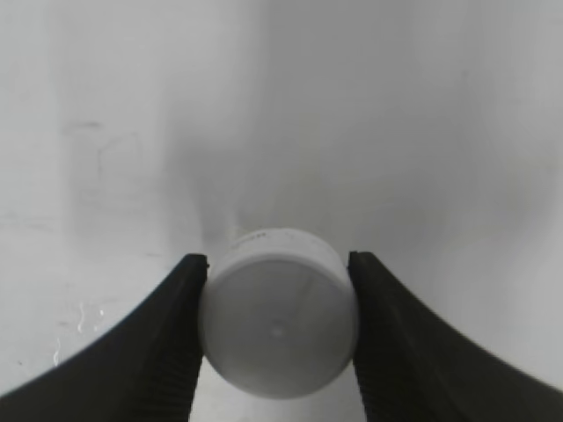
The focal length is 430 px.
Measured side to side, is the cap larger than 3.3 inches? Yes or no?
No.
